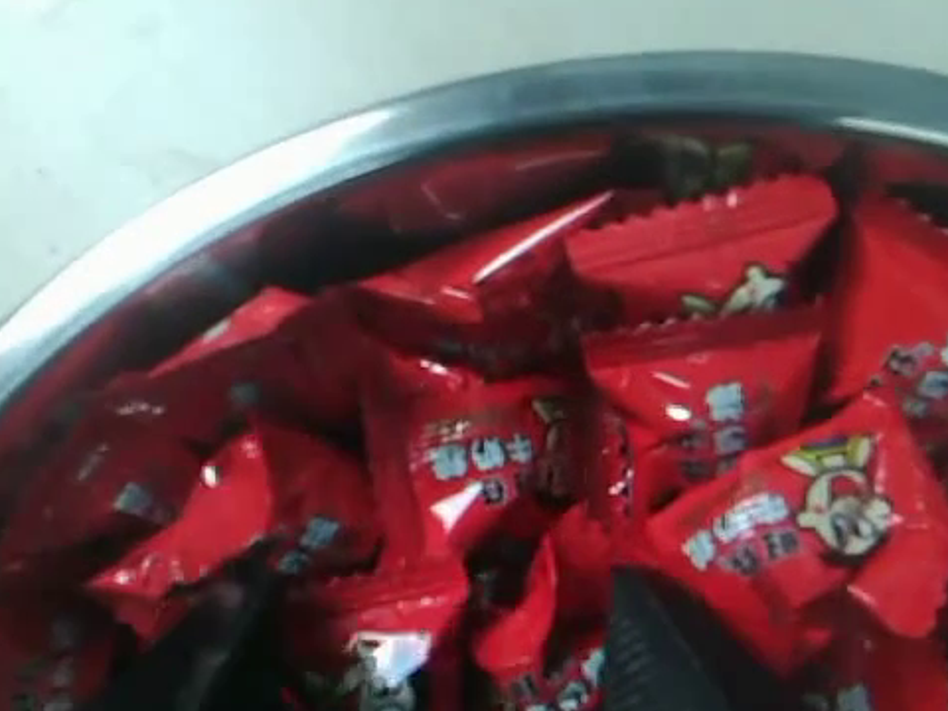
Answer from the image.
<question>If this picture were projected onto a translucent screen, which side would the red candy at [919, 338] be on for someone watching from behind it: right or left?</question>
<answer>Left.</answer>
<question>Hooking the wide steel bowl at [301, 212] and towing it rightward across the picture would take it which way, toward the centre or away from the centre?</question>
<answer>Toward the centre.</answer>
